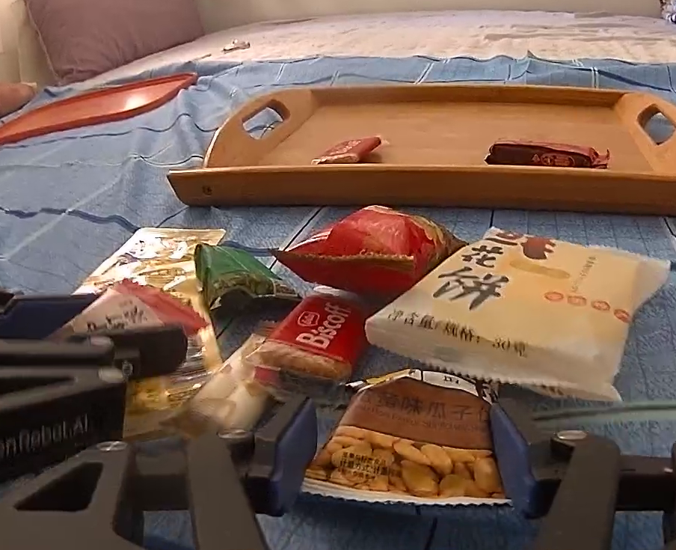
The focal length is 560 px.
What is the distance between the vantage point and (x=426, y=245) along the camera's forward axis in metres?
0.241

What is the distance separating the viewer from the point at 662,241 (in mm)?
274

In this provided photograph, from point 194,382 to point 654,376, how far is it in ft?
0.560

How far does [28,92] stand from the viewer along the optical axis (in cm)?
114.9

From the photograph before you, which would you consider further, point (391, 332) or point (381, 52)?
point (381, 52)

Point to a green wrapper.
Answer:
(235,276)

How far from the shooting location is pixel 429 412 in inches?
5.34

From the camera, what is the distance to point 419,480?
122 millimetres

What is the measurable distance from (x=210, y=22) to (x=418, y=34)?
39.74 inches

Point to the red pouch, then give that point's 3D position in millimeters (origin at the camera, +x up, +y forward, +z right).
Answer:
[369,254], at (9, 229, 13)

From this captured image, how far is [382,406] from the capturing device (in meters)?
0.139

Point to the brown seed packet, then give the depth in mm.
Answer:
(410, 441), 130 mm

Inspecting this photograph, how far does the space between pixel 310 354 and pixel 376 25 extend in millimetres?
1335

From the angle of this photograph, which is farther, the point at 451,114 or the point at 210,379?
the point at 451,114

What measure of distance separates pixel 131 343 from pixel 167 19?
1732 millimetres

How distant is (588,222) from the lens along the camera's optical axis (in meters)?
0.302

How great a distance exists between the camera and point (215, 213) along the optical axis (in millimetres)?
368

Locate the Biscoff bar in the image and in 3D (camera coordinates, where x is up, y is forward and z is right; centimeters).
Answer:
(321, 336), at (-2.3, 21.4, -0.7)

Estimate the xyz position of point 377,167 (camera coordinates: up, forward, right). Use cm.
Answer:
(6.5, 33.7, 2.3)

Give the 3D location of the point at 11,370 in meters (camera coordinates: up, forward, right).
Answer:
(-0.023, 0.119, -0.080)

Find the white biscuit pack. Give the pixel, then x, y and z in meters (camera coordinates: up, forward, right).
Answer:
[515,306], at (-0.011, 0.194, 0.064)

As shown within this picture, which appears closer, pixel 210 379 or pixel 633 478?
pixel 633 478
